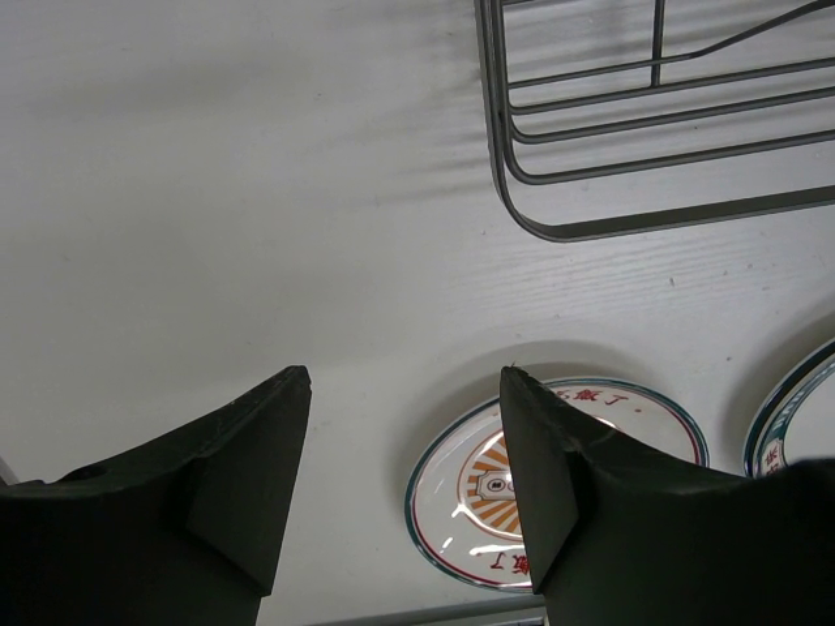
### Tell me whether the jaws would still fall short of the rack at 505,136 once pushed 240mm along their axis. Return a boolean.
false

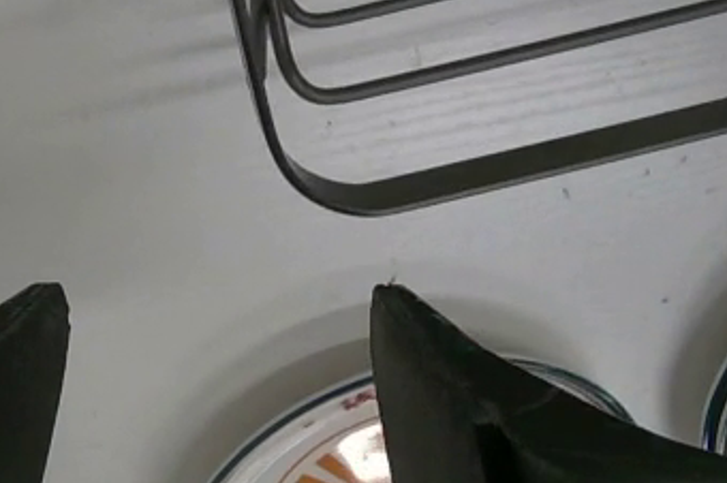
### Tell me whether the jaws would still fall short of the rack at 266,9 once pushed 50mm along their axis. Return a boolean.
true

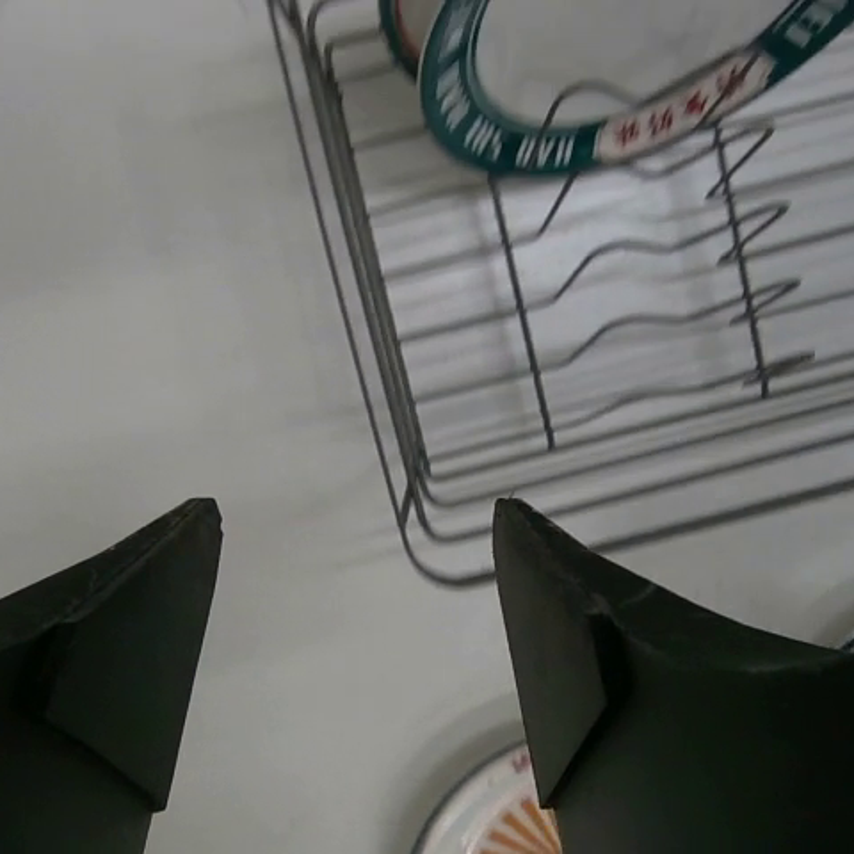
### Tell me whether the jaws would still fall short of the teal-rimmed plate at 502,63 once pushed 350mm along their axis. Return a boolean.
false

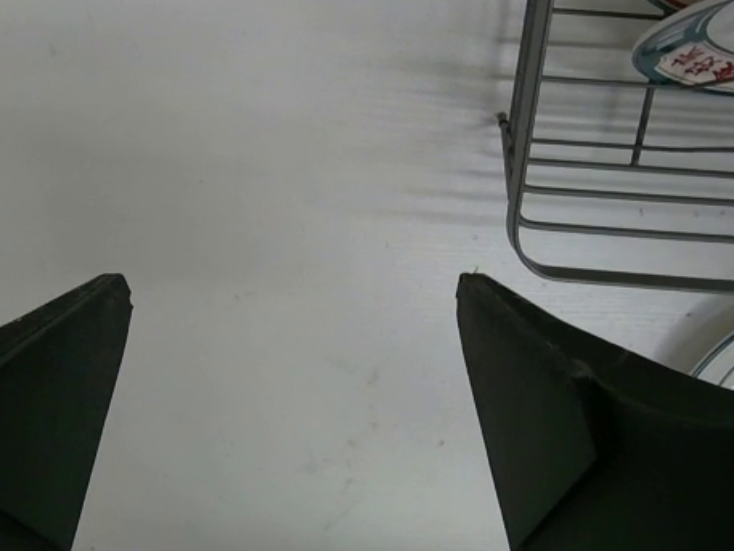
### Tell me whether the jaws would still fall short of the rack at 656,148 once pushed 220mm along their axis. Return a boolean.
false

